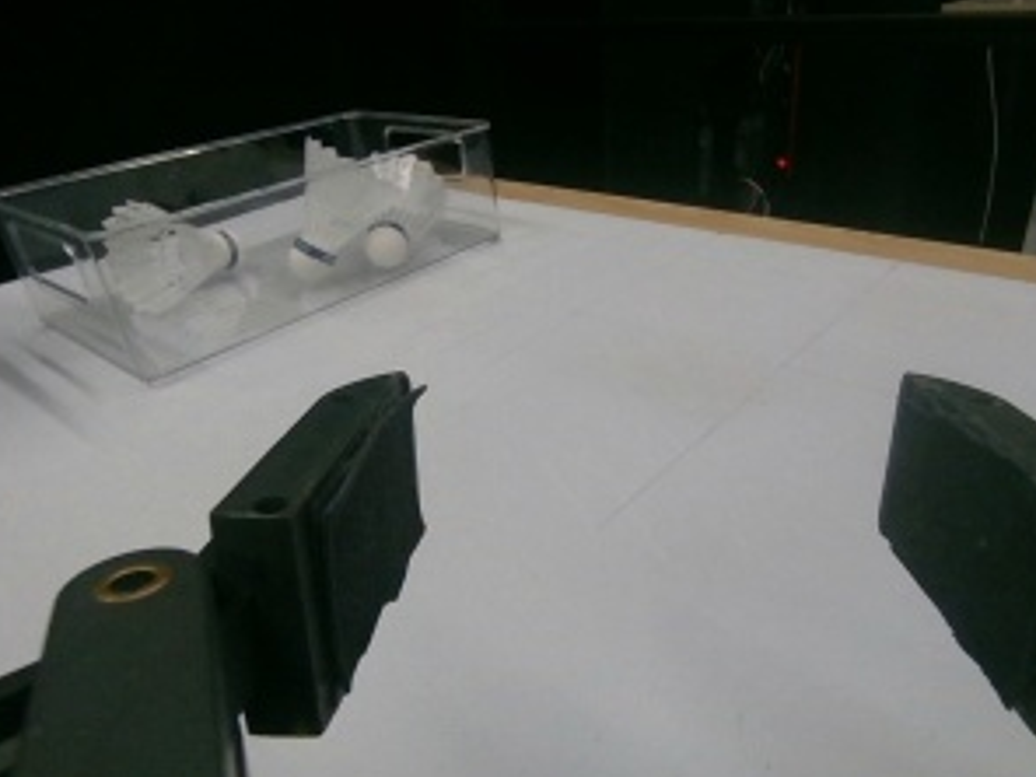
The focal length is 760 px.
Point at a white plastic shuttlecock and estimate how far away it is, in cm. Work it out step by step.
Pixel: (166, 257)
Edge pixels: (144, 309), (177, 220)
Size in pixels = sqrt((177 - 144)^2 + (309 - 220)^2) = 95 px
Physical size: about 4.5 cm
Distance from the camera = focal length * physical size / size in pixels = 760 * 4.5 / 95 = 36.0 cm
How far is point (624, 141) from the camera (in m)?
1.550
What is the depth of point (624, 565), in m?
0.239
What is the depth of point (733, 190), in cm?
192.1
